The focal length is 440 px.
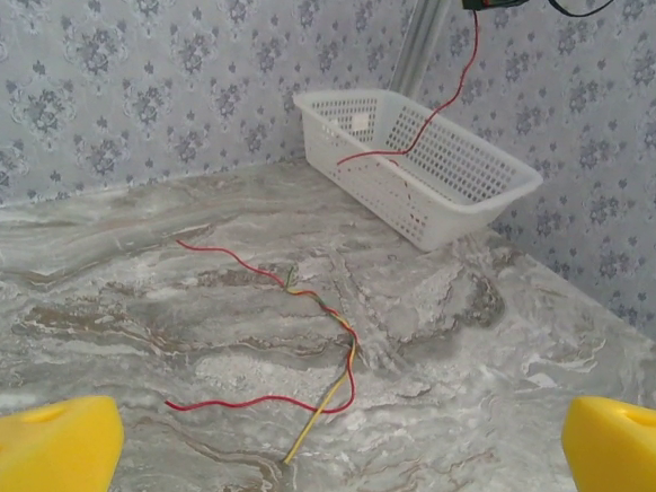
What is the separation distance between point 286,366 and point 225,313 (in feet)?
0.284

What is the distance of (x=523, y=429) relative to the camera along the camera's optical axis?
16.70 inches

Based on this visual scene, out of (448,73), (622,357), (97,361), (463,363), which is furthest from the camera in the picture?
(448,73)

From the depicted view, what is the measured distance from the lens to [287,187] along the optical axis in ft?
2.232

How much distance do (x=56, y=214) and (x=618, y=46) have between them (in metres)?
0.756

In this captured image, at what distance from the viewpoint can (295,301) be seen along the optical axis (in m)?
0.490

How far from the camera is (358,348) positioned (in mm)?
459

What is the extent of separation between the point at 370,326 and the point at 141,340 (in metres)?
0.233

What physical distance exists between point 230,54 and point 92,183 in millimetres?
248

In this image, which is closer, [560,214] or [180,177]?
[180,177]

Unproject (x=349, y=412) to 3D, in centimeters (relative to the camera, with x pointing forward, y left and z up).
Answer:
(39.5, -2.0, -15.0)

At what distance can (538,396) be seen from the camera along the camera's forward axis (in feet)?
1.517

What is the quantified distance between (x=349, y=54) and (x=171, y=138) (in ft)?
1.078

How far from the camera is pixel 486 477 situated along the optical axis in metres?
0.374

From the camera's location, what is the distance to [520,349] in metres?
0.516

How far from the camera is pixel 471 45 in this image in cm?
75.5

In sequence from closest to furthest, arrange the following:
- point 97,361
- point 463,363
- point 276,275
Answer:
point 97,361 < point 463,363 < point 276,275

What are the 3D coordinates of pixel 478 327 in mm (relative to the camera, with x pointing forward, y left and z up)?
(528, -181, -99)

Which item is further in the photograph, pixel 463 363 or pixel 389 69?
pixel 389 69

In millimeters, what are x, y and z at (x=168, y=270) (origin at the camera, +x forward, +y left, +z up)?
(483, 173, -27)

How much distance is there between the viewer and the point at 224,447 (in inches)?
13.53

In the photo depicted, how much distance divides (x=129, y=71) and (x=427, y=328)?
1.513 ft

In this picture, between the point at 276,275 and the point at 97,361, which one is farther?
the point at 276,275
